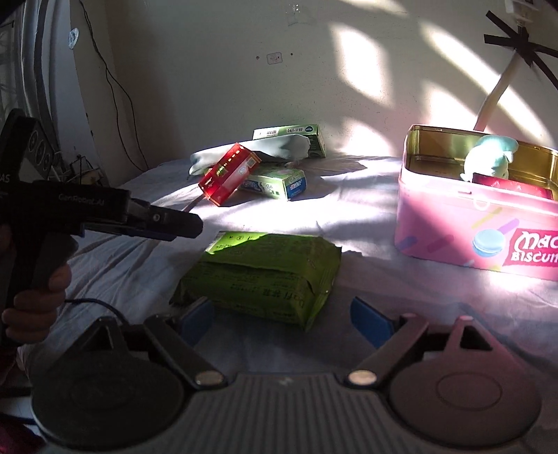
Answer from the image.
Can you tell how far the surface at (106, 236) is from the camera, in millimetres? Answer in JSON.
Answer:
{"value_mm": 336}
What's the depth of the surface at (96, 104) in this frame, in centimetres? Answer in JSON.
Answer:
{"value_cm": 57.2}
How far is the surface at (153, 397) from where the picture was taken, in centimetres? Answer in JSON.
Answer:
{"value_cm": 4.6}
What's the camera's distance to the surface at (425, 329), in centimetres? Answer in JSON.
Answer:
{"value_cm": 7.6}
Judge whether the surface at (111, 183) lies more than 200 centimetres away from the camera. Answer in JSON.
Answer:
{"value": false}
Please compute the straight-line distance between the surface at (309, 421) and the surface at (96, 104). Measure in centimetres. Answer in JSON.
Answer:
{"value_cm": 92.3}
